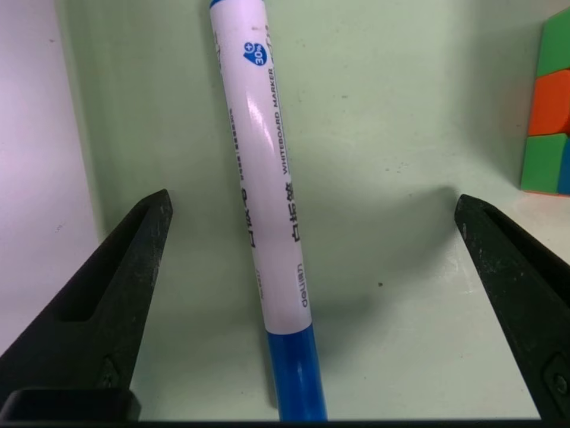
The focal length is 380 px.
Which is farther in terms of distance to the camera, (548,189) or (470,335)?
(470,335)

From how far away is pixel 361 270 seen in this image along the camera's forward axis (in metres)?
0.13

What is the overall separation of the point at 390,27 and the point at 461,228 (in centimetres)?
7.0

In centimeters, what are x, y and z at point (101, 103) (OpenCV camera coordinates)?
(-6.1, -3.7, 12.6)

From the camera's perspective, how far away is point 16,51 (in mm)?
124

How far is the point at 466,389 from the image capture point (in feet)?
0.46

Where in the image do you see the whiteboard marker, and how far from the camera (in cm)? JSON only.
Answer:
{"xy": [259, 149], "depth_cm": 11.2}

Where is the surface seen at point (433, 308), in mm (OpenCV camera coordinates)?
(53, 34, 136)

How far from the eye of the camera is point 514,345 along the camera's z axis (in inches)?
3.66

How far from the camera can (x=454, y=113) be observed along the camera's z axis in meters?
0.13

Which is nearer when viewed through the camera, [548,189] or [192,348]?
[548,189]

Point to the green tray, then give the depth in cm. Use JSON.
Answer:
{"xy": [378, 356], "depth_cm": 13.8}

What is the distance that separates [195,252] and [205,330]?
29mm

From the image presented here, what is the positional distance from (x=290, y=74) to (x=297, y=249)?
57mm

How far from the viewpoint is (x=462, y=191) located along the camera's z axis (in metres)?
0.13

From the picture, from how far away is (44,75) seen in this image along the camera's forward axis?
12.5 centimetres

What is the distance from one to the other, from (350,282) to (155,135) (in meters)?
0.08

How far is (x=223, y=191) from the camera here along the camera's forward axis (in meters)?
0.13
